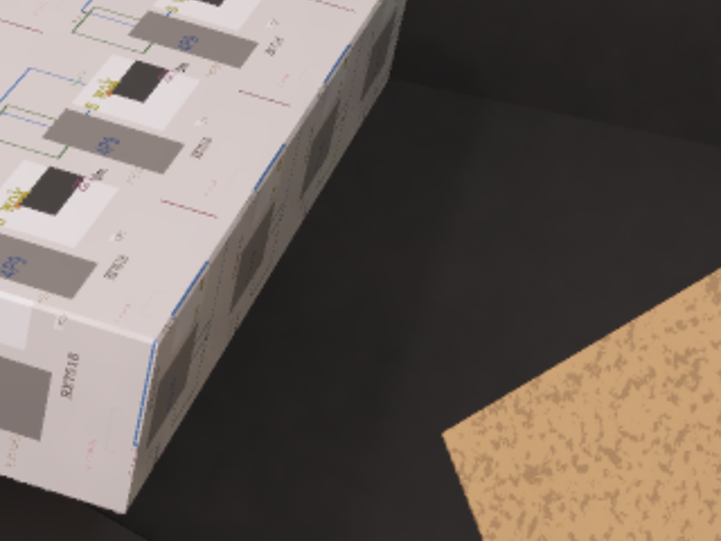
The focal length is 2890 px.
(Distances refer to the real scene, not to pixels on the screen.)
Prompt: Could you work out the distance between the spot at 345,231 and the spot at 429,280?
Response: Somewhere around 0.027 m.

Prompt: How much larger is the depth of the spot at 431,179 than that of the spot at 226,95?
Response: About 0.140 m.

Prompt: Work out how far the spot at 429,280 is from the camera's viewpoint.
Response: I'd say 0.702 m.

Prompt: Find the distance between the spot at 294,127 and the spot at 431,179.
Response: Around 0.149 m, point to point.

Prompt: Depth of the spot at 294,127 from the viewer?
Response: 0.587 m, roughly.

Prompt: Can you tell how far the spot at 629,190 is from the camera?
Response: I'd estimate 0.735 m.

